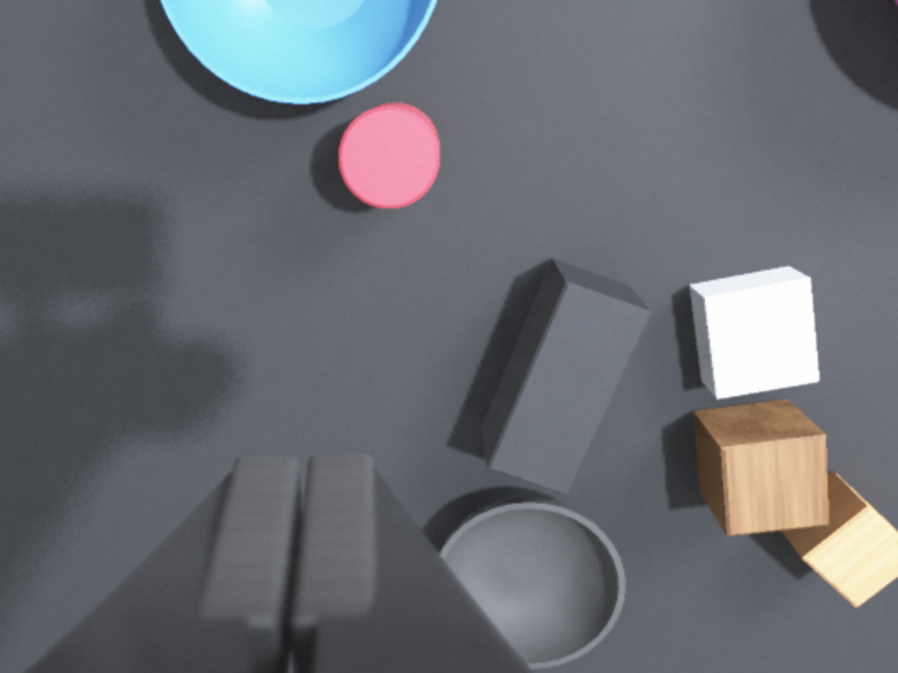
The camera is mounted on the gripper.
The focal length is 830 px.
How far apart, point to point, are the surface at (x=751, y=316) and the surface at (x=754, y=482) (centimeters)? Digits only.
7.0
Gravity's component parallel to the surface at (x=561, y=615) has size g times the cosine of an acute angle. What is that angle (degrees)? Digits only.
45
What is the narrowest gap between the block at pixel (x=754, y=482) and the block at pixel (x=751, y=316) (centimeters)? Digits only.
1.4
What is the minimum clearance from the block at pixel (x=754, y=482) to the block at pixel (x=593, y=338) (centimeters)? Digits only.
5.2
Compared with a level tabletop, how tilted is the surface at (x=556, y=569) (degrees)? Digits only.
0
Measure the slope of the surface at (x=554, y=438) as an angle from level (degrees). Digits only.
0
